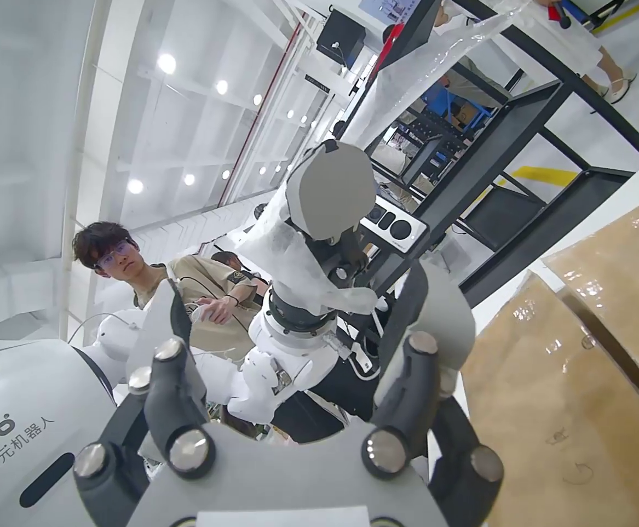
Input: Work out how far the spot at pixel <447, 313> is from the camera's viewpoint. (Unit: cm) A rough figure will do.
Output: About 8 centimeters
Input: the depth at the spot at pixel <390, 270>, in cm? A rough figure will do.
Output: About 79 centimeters
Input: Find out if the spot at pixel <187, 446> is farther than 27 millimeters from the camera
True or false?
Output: True
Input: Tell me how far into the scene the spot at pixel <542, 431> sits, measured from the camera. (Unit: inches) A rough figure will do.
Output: About 7 inches
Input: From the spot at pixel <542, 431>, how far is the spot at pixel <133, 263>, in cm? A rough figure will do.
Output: About 106 centimeters
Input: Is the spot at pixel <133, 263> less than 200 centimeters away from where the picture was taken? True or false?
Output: True
